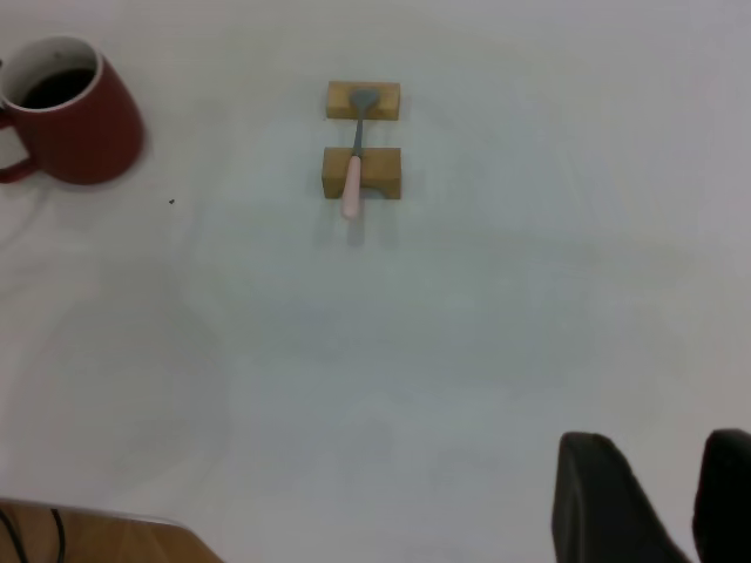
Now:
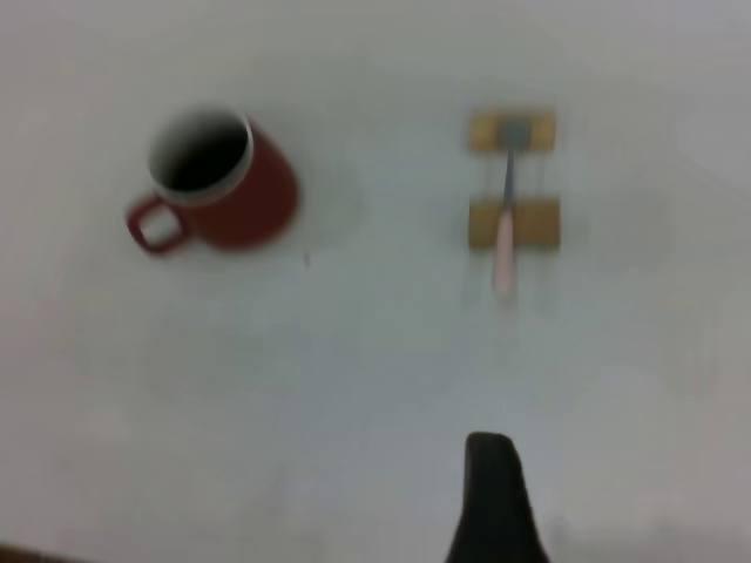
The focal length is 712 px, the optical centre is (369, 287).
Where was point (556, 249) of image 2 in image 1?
[398, 195]
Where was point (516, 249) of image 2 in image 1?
[364, 190]
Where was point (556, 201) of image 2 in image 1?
[399, 151]
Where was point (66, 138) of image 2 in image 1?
out of view
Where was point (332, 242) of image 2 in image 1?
[194, 184]
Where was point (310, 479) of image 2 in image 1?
[160, 390]
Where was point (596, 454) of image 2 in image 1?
[428, 359]
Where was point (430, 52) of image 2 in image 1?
[292, 37]
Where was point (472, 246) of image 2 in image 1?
[325, 192]
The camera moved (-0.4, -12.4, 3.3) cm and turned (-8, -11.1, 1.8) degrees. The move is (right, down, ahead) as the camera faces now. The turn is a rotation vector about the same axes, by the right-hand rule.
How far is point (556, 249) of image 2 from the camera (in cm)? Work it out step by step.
Same point in image 1: (398, 195)
Lens distortion: small
With the camera's turn undone = (398, 195) rotated by (8, 11.1, -1.8) degrees = (537, 84)
Disparity in y = 84 - 249 = -165 px
Pixels from centre = 84 - 287 = -203 px
Depth = (focal length * move down - pixels from centre * move ahead) / disparity = (712 * (-12.4) - (-203) * 3.3) / (-165) = (-8828.8 - (-669.9)) / (-165) = -8158.9 / (-165) = 49.4 cm
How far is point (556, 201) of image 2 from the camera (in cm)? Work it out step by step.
Same point in image 1: (399, 151)
Lens distortion: small
With the camera's turn undone = (399, 151) rotated by (8, 11.1, -1.8) degrees = (538, 36)
Disparity in y = 36 - 201 = -165 px
Pixels from centre = 36 - 287 = -251 px
Depth = (focal length * move down - pixels from centre * move ahead) / disparity = (712 * (-12.4) - (-251) * 3.3) / (-165) = (-8828.8 - (-828.3)) / (-165) = -8000.5 / (-165) = 48.5 cm
